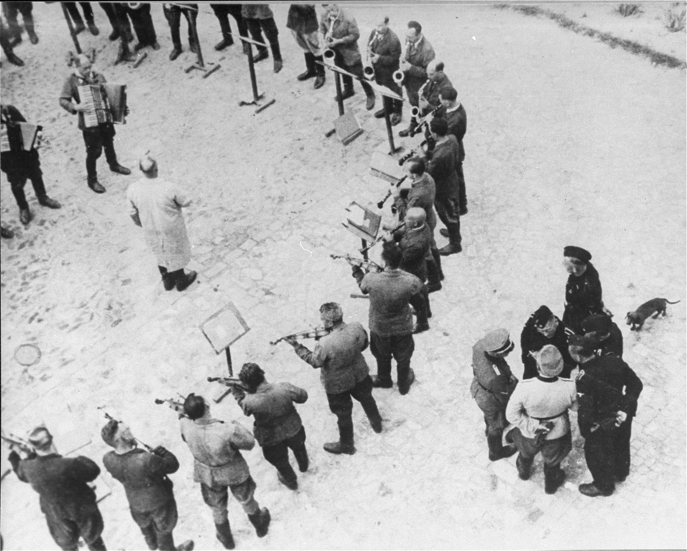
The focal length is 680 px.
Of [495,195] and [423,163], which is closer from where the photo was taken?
[423,163]

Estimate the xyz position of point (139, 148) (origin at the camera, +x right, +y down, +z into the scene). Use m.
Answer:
(-3.43, -2.12, 11.45)

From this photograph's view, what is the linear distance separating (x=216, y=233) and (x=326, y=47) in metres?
3.71

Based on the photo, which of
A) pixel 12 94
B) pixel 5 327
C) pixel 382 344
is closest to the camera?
pixel 382 344

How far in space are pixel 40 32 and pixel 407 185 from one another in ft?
32.6

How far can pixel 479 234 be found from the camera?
9.55 meters

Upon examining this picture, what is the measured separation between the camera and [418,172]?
26.6 feet

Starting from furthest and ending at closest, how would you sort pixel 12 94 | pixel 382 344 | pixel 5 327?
pixel 12 94 → pixel 5 327 → pixel 382 344

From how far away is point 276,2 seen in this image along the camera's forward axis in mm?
8164

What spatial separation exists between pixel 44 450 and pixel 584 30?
11.9 meters

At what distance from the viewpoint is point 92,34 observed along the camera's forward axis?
14.1 metres

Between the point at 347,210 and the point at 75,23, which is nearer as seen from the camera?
the point at 347,210

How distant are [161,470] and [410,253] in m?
3.51

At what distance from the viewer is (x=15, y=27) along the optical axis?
13.7 m

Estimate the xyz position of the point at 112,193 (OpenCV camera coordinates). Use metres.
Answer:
(-3.59, -1.26, 10.56)

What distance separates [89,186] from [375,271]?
549cm

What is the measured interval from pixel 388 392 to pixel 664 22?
9688mm

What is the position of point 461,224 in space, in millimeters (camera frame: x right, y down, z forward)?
(1695, -726, 9758)

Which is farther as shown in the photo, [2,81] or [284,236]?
[2,81]

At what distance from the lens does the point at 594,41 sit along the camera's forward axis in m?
12.8

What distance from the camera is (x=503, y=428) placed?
6.63 m

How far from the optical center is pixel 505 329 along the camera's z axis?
20.5ft

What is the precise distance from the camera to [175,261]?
8.72 m
